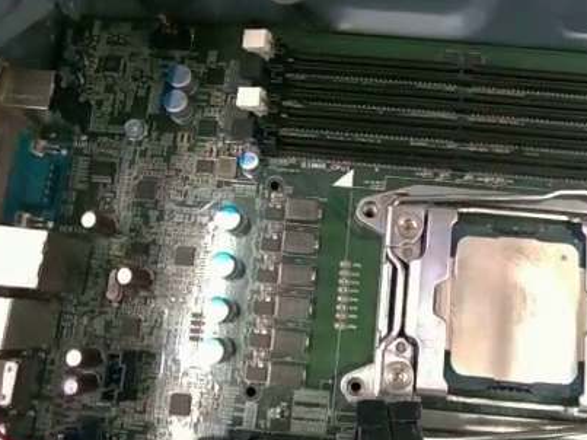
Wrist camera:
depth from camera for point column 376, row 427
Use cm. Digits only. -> 13.7
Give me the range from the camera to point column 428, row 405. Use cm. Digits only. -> 17.5
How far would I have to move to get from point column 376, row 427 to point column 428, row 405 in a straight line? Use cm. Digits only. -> 4.4
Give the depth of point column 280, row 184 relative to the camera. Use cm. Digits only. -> 19.4
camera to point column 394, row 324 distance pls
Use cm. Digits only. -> 17.7
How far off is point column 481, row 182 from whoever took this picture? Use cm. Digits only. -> 18.5
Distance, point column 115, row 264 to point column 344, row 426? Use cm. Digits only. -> 9.0
